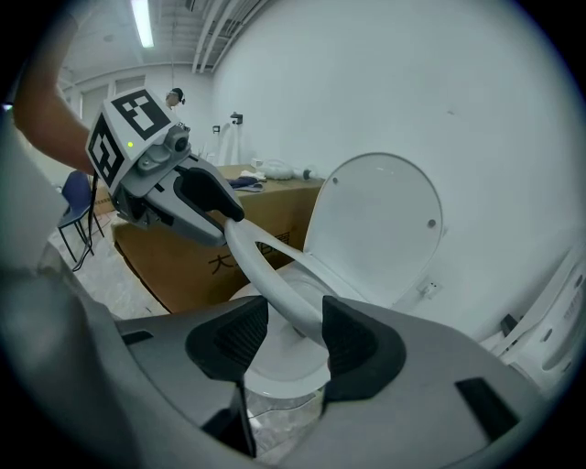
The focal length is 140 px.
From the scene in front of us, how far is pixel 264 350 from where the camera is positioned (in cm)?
41.0

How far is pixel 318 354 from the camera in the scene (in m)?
0.409

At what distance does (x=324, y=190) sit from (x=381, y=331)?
0.425 metres

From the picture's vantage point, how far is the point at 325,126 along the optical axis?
59.5 centimetres

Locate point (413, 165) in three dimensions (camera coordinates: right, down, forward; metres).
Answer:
(0.265, -0.147, 0.234)

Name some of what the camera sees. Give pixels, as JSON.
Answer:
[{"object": "seat", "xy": [274, 274]}]

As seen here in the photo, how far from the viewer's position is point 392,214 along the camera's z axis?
0.294 m

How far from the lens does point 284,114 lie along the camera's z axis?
2.578ft

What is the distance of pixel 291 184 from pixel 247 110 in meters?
1.307

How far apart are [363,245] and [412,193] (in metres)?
0.183

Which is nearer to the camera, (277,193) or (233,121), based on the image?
(277,193)

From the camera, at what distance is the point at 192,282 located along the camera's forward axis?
0.406 m

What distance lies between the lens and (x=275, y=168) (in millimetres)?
618

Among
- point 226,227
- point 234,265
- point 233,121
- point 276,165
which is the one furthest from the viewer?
point 233,121

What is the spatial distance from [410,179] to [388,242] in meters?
0.158

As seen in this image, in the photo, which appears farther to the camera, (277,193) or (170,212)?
(277,193)

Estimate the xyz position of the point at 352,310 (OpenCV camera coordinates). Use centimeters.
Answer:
(3.2, 4.5, 6.8)

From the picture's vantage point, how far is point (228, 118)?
1539 mm
